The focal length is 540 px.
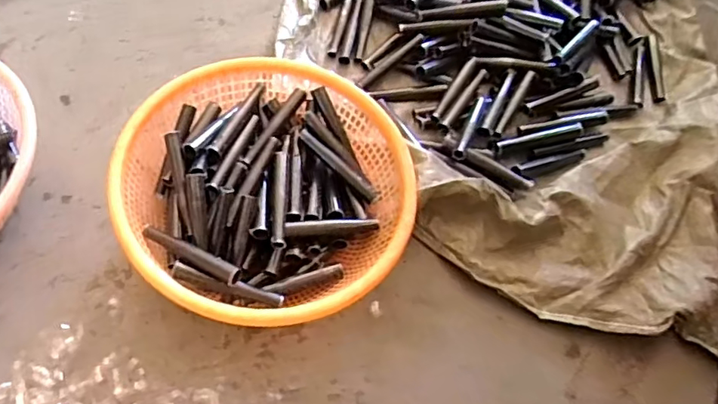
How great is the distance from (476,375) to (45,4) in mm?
972

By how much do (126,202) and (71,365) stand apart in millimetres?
224

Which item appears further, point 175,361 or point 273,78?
point 273,78

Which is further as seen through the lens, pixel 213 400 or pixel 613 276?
pixel 613 276

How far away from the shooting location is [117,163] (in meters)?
0.68

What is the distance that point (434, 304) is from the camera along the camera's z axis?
0.81m

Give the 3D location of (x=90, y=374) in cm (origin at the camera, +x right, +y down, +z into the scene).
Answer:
(-35.2, 22.6, 66.2)

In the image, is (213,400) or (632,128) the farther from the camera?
(632,128)

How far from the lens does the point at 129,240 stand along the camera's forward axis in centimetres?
64.3

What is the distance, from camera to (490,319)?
32.27 inches

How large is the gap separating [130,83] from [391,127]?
18.36 inches

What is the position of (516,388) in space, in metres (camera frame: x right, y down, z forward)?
(0.202, 0.251, 0.792)

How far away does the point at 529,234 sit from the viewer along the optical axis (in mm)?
863

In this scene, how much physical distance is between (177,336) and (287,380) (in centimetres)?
16.2

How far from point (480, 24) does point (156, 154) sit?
1.938 feet

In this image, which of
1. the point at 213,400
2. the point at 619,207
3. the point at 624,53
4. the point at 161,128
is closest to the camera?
the point at 213,400

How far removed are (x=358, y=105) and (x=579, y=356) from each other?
46.6cm

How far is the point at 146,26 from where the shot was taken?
0.95 metres

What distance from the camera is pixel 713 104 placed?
1008 millimetres

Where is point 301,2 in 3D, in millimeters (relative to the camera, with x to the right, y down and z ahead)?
(-116, -378, 1017)

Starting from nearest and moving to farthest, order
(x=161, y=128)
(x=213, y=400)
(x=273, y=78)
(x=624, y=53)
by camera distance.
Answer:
(x=213, y=400), (x=161, y=128), (x=273, y=78), (x=624, y=53)

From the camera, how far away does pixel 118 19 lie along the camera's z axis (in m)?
0.95

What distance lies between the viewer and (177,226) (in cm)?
73.3
